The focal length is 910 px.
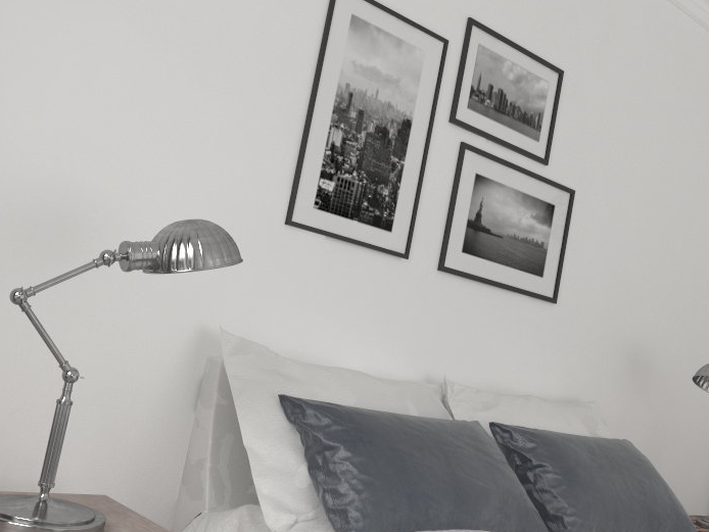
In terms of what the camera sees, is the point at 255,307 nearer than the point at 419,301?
Yes

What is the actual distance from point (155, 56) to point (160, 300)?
69 centimetres

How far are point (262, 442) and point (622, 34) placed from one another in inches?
103

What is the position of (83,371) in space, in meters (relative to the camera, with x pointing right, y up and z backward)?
(-0.73, -0.28, -2.44)

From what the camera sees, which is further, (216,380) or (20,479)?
(216,380)

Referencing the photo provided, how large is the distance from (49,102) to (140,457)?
1008mm

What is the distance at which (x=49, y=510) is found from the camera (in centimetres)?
186

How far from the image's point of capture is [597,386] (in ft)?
13.2

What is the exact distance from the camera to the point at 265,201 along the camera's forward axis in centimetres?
280

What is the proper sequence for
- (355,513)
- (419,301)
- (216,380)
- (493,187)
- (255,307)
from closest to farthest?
(355,513) < (216,380) < (255,307) < (419,301) < (493,187)

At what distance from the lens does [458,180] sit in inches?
131

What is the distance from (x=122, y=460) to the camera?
254 centimetres

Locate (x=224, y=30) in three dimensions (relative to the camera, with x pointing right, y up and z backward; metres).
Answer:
(-0.38, 0.70, -2.66)

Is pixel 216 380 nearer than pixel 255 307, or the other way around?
pixel 216 380

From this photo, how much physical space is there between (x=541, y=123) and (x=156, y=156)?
1732 millimetres

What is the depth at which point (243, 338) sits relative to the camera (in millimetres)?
2654

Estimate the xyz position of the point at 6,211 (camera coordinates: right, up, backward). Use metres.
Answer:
(-0.87, 0.14, -2.29)

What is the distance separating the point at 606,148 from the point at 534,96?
1.79 feet

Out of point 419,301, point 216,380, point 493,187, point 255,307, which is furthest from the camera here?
point 493,187

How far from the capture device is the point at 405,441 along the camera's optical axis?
2.48 meters

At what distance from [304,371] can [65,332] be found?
67cm

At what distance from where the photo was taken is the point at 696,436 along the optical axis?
4.61m

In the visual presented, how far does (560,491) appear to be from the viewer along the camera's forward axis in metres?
2.87
